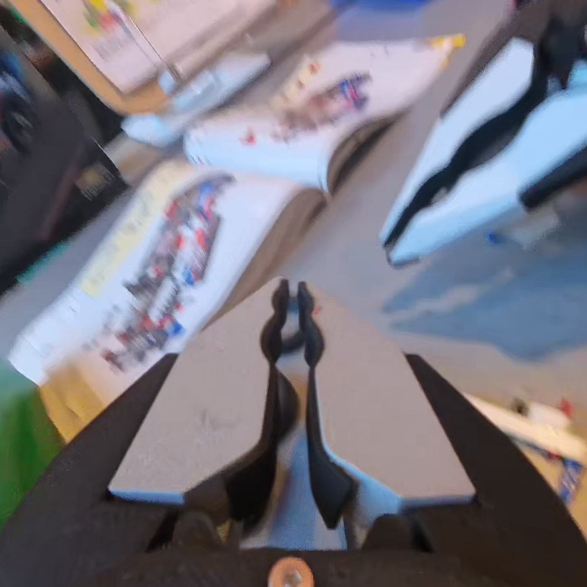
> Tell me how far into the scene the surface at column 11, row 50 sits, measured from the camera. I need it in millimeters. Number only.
415
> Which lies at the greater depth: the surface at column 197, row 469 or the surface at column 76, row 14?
surface at column 76, row 14
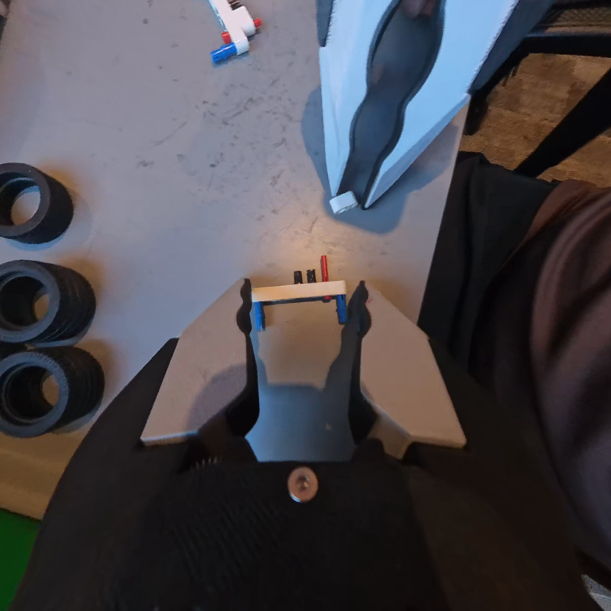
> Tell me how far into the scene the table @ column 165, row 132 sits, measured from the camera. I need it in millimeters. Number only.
158
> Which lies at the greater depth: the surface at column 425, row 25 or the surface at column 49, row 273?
surface at column 425, row 25
